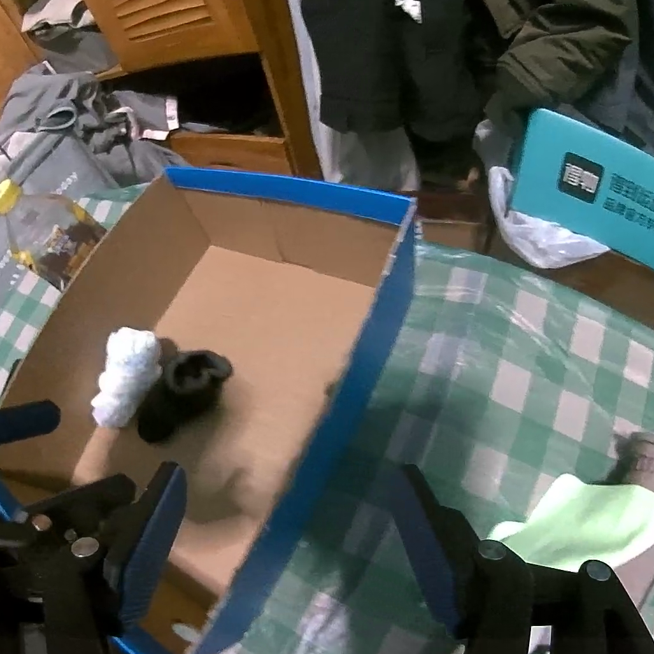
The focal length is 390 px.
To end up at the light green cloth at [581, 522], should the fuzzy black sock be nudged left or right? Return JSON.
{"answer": "right"}

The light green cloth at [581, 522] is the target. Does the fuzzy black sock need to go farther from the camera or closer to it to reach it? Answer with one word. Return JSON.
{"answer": "closer"}

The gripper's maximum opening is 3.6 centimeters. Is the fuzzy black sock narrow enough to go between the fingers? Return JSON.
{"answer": false}

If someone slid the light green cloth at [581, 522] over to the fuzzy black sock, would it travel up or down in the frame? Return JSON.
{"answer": "up"}

